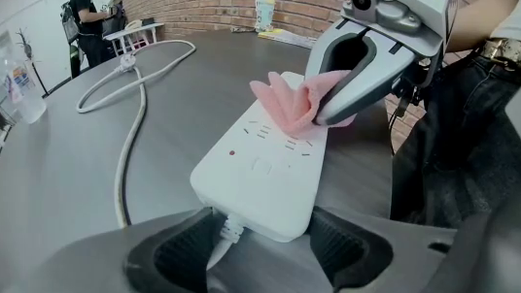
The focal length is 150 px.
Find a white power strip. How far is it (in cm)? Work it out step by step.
Position in the image: (260, 175)
Edge pixels: (212, 148), (316, 191)
Size in the image = √((316 - 212)² + (191 - 148)²) = 113 px
Real size ≈ 8.2 cm
Distance = focal length × real size / size in the image = 150 × 8.2 / 113 = 10.9 cm
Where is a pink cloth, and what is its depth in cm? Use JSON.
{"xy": [293, 109], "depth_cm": 11.5}
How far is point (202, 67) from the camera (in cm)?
28.7
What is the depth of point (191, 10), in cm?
92.3
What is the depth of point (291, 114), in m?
0.122
